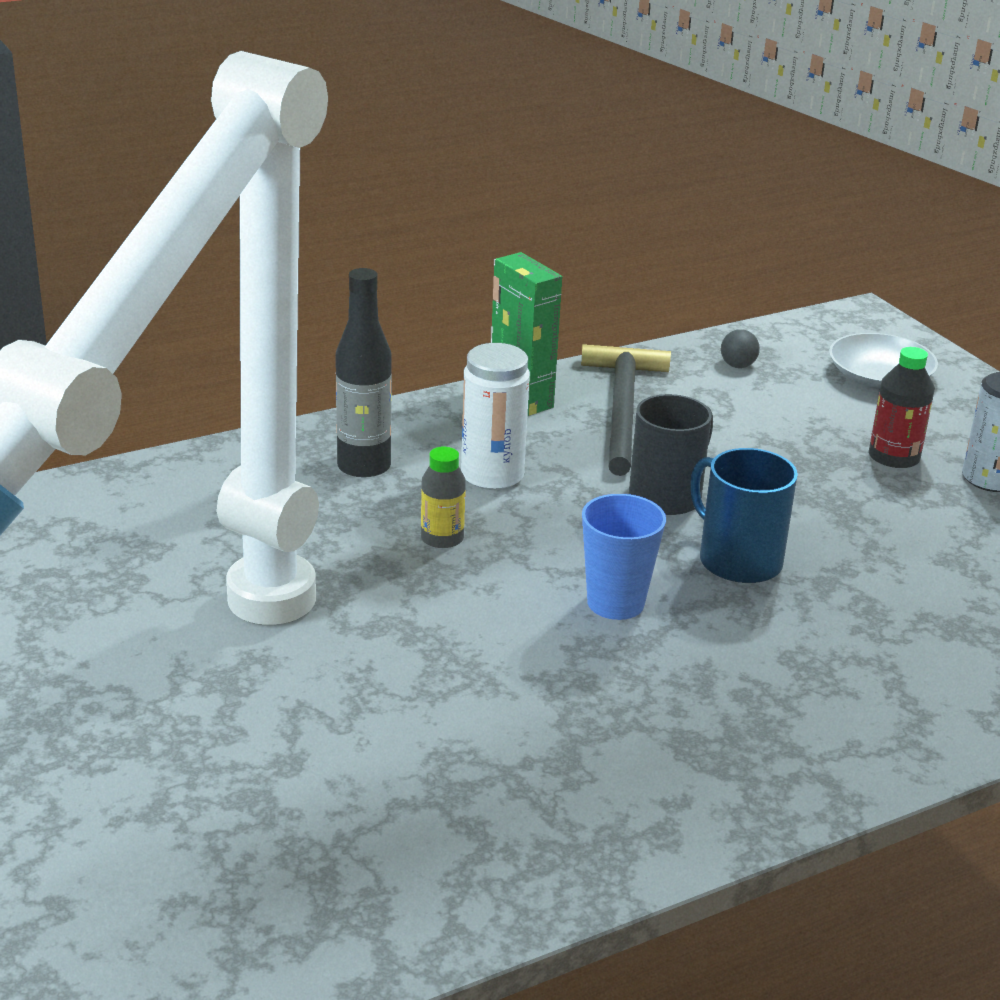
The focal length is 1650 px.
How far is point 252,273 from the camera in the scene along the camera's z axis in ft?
4.677

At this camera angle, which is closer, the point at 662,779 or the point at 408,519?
the point at 662,779

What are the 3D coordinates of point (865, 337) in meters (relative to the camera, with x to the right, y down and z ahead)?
(0.469, -0.208, 2.118)

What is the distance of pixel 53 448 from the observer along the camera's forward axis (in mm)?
1169

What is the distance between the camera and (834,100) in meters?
4.864

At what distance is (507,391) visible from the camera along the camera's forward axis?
174.4 cm

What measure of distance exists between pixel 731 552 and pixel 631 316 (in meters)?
2.120

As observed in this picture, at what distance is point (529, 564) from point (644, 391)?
41.1 cm

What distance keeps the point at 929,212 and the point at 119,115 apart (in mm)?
2275

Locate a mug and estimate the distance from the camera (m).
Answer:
(669, 450), 1.742 m

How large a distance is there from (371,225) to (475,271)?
36.5 centimetres

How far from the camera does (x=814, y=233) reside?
164.77 inches

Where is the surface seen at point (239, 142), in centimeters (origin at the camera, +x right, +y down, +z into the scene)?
(-20.7, -28.3, 130.9)

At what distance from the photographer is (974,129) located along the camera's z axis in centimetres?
451.9

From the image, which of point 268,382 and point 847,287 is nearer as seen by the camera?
point 268,382

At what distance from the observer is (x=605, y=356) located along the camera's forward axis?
205.4 centimetres

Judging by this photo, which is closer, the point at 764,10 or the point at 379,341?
the point at 379,341

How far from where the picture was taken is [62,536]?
1704 millimetres
